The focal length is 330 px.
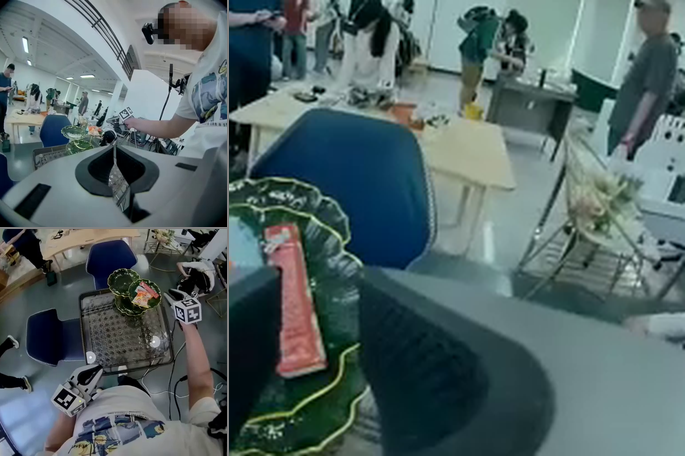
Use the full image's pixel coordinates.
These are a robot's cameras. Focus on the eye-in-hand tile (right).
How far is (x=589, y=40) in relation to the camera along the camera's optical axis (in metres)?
5.777

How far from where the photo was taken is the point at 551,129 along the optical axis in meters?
3.943

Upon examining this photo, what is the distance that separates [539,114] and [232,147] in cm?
323.2

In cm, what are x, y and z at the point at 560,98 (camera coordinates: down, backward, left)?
(-126.6, -349.1, -113.5)

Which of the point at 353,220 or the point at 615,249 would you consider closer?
the point at 353,220

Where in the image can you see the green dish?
[278, 415]

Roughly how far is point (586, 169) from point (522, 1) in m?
5.441

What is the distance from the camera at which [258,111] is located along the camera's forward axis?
57.40 inches

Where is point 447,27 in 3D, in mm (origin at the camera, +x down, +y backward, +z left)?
(-3470, -5377, -29)

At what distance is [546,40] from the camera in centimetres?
577.7

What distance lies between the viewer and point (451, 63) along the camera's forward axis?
18.859 feet

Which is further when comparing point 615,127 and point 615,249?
point 615,127

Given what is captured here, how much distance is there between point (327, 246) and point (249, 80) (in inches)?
86.72

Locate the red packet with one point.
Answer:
(287, 306)

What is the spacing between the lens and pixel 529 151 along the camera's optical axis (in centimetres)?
405.0

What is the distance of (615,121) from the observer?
2451 mm

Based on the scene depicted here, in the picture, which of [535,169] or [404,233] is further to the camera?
[535,169]

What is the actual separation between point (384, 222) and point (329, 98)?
4.607 feet

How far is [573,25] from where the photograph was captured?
563.7 centimetres
